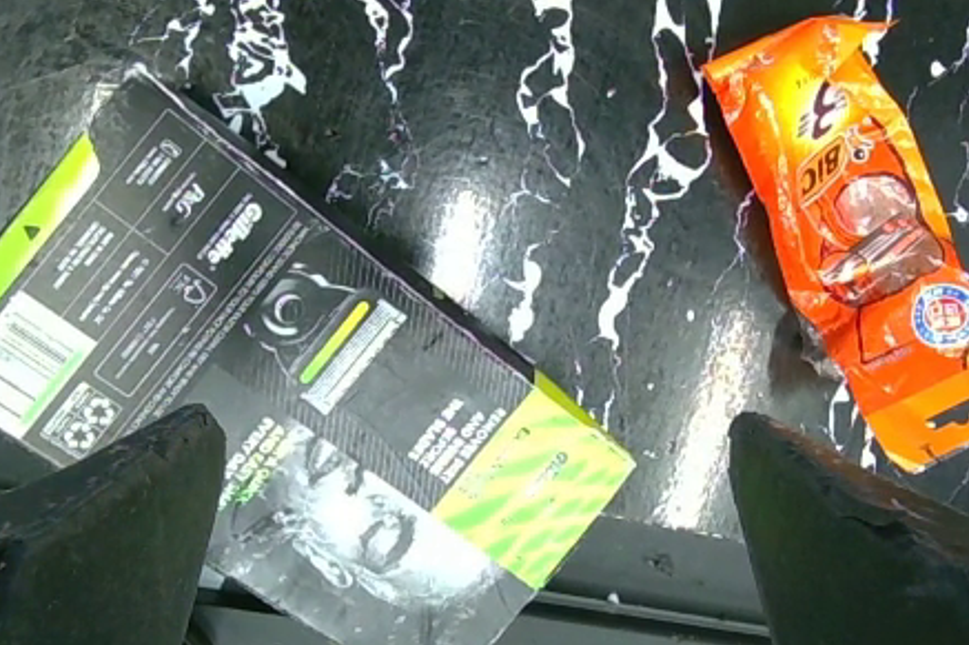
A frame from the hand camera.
**The orange BIC pack seen at (941, 373) stays where it is. Does the black-and-lime blister pack seen at (413, 479) need to be moved left or right to reach it?**
right

**Say whether the orange BIC pack seen at (941, 373) appears up or down from the black-and-lime blister pack seen at (413, 479) in the image.**
up

**Would the fingertips go beyond being level with the orange BIC pack seen at (941, 373) if the gripper moved 8 cm the way it points? Yes or no?**
no

